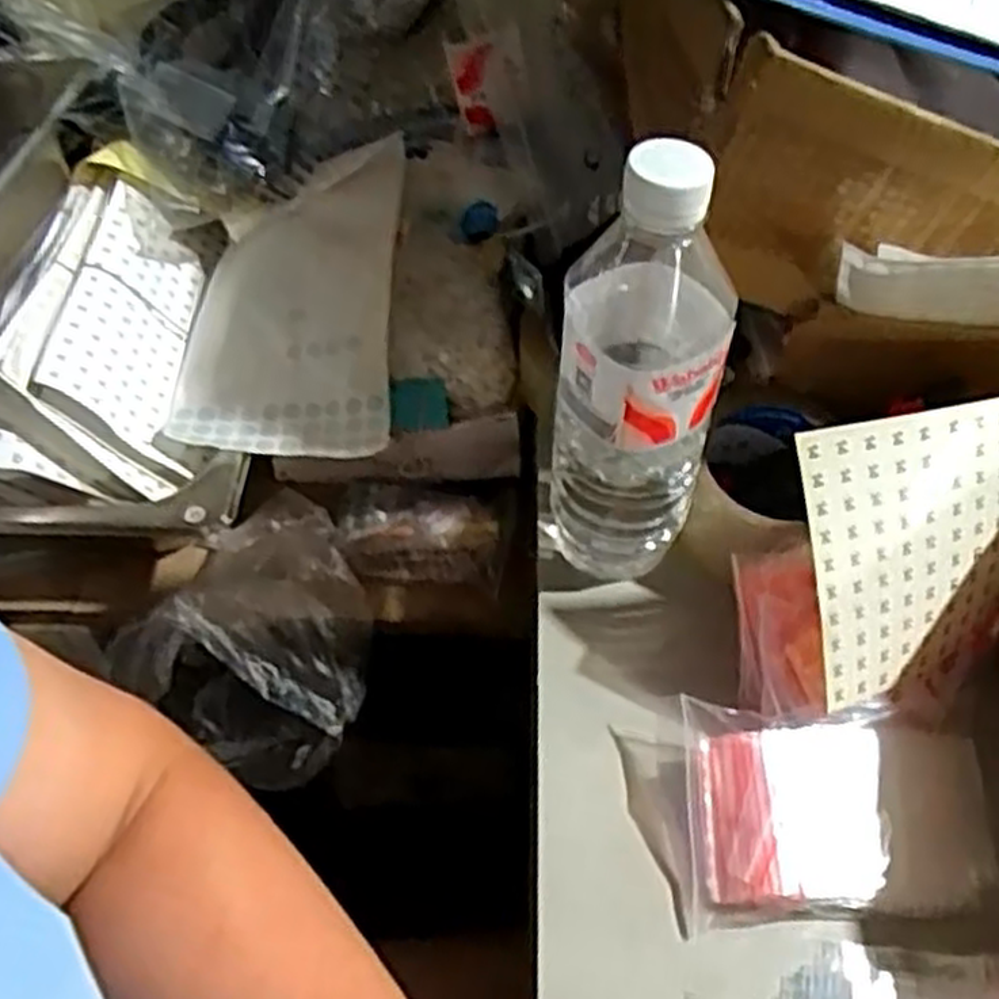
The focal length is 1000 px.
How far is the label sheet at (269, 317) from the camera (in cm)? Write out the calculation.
Edges: (343, 154), (341, 459)
Real size ≈ 18.1 cm
Size in the image = √((343 - 341)² + (459 - 154)²) = 305 px
Distance from the camera = focal length × real size / size in the image = 1000 × 18.1 / 305 = 59.3 cm
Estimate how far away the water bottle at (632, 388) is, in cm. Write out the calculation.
Edges: (662, 138), (626, 579)
Real size ≈ 19.5 cm
Size in the image = √((662 - 626)² + (579 - 138)²) = 442 px
Distance from the camera = focal length × real size / size in the image = 1000 × 19.5 / 442 = 44.1 cm
